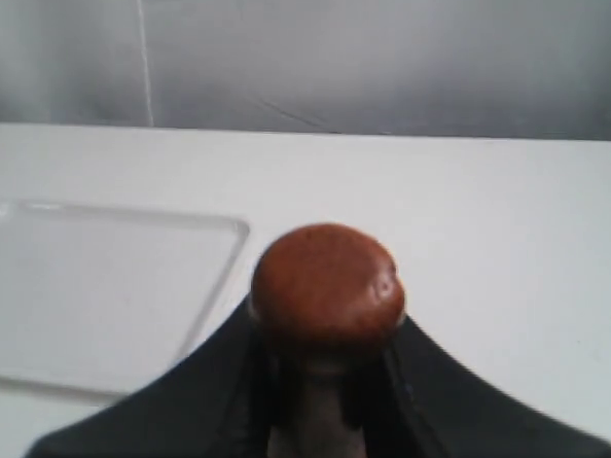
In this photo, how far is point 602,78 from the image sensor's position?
611mm

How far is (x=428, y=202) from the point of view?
493 mm

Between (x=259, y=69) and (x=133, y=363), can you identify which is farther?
(x=259, y=69)

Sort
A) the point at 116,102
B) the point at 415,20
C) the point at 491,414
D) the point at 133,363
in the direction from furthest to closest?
the point at 116,102 > the point at 415,20 > the point at 133,363 > the point at 491,414

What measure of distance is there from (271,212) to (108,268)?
0.492 feet

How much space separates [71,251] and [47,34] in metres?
0.403

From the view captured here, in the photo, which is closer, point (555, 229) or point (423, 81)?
point (555, 229)

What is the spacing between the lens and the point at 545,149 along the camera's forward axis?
0.583 metres

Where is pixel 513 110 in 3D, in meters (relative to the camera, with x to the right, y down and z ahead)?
(0.269, -0.153, 0.649)

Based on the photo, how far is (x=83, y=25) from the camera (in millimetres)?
669

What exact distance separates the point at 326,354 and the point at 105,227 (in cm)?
42.3

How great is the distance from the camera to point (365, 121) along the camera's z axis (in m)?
0.689

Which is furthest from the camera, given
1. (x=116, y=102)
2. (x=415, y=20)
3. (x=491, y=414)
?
(x=116, y=102)

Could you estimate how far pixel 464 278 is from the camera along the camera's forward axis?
398 millimetres

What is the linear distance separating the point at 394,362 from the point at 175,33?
669 mm

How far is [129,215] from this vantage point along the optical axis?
47.6cm

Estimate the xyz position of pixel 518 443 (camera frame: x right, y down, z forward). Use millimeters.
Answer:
(23, 23, 57)

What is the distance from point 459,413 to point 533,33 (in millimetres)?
642

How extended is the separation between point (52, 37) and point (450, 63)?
52.7 cm

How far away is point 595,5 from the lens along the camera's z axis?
56.9 cm

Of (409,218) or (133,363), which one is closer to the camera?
(133,363)

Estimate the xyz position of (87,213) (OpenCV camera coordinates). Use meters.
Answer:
(-0.203, -0.015, 0.480)

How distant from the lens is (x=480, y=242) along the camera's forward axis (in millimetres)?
435
